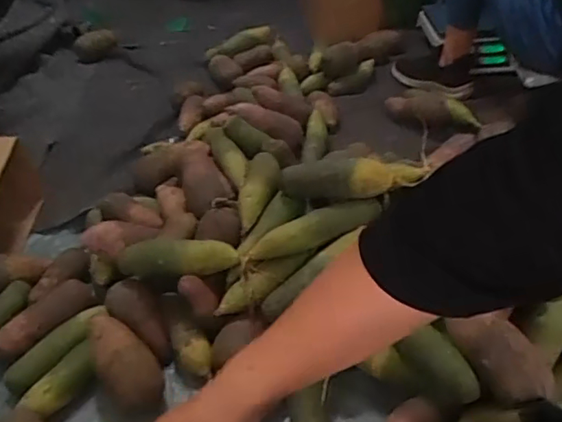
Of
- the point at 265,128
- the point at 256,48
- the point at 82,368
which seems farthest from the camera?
the point at 256,48

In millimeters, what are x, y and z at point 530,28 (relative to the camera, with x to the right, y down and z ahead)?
(489, -358, 1063)

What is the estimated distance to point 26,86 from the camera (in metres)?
1.638

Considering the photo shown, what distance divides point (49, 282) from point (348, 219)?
533 mm

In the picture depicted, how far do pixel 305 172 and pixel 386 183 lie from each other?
0.130 m

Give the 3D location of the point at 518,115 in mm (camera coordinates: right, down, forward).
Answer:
(576, -231, 1310)

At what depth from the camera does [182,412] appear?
40.0 centimetres

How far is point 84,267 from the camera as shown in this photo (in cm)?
97.0

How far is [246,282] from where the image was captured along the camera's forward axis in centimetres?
82.2

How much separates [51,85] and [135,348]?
1.219 m

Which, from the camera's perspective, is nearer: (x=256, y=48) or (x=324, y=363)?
(x=324, y=363)

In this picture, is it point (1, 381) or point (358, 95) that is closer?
point (1, 381)

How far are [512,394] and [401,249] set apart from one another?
1.500 ft

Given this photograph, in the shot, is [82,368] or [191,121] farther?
[191,121]

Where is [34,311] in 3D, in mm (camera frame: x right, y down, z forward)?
(-401, 162, 845)

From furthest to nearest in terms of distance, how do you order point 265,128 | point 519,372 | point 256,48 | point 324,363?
point 256,48 > point 265,128 > point 519,372 > point 324,363

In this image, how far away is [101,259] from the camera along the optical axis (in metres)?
0.939

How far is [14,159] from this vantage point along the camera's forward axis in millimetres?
1102

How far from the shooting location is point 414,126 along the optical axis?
4.742 feet

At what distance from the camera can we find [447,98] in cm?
133.6

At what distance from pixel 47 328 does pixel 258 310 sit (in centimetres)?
35.1

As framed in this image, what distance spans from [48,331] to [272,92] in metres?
0.781

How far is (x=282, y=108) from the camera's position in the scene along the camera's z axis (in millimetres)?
1284
